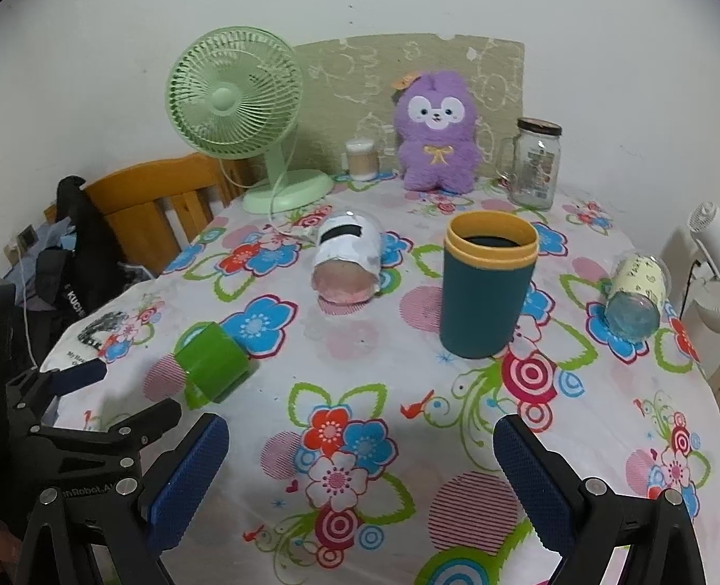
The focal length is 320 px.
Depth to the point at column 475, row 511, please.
15.6 cm

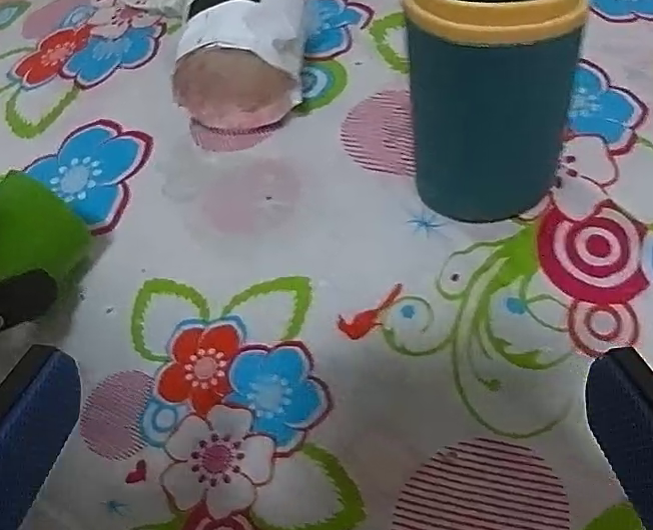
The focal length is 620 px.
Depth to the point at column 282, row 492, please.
20.1 cm

